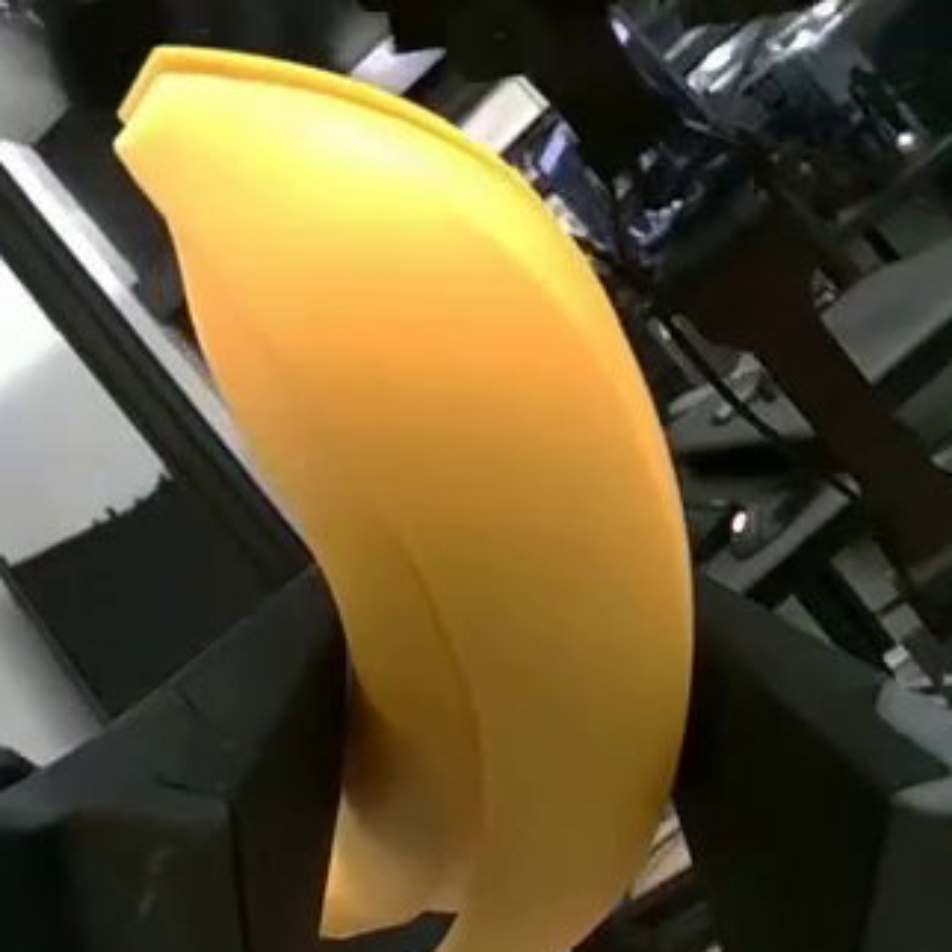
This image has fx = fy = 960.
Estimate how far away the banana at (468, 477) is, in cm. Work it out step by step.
Real size: about 3.2 cm
Edges: (296, 522), (662, 427)
Size in pixels = sqrt((662 - 296)^2 + (522 - 427)^2) = 378 px
Depth = focal length * real size / size in pixels = 960 * 3.2 / 378 = 8.1 cm
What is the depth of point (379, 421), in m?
0.074
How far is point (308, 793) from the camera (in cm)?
8.0
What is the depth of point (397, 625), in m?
0.082
